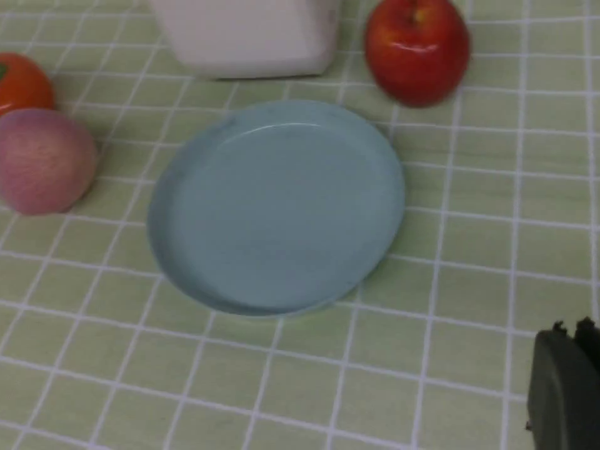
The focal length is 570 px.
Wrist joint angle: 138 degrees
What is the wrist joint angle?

138 degrees

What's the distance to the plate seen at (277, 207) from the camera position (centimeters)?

42.1

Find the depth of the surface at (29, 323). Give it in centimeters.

42.3

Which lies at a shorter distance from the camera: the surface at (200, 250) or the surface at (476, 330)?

surface at (476, 330)

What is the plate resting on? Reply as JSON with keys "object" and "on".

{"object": "plate", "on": "tablecloth"}

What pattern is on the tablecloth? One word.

Grid

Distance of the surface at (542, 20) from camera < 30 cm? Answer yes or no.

no

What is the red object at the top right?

A red apple

